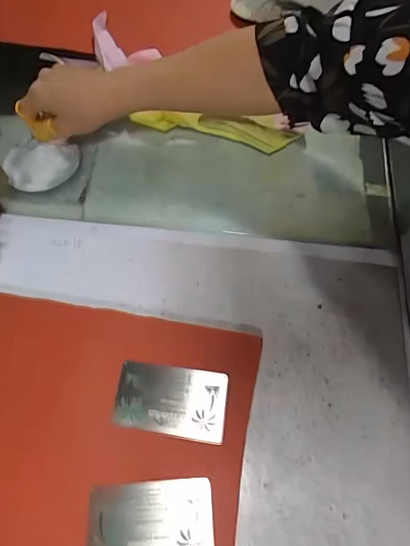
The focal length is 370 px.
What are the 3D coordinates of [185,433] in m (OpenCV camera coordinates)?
(-0.015, 0.121, 0.284)

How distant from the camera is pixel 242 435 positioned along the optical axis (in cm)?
28.2

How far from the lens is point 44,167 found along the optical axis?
16.05 inches

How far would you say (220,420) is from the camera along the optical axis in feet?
0.94

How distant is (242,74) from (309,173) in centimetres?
12.7

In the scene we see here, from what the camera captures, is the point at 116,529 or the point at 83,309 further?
the point at 83,309

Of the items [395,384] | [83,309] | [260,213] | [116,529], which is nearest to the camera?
[116,529]

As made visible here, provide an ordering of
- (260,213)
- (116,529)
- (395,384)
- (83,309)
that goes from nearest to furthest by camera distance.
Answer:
(116,529) < (395,384) < (83,309) < (260,213)

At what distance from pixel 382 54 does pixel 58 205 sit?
0.32 metres

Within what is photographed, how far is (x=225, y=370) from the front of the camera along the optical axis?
11.86 inches

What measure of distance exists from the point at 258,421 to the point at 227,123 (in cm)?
30.1

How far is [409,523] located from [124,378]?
8.94 inches

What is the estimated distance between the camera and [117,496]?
0.888 feet

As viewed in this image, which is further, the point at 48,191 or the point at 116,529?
the point at 48,191

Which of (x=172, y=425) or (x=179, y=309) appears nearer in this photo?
(x=172, y=425)

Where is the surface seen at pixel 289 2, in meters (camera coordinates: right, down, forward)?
(0.101, -0.326, 0.434)

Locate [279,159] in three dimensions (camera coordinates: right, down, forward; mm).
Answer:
(81, -126, 404)

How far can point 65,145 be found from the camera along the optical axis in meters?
0.42

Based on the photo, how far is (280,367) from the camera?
311mm

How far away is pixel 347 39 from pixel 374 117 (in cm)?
5.9

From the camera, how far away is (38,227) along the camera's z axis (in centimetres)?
37.3

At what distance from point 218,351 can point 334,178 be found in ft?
0.74

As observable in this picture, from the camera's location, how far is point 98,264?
0.36 metres
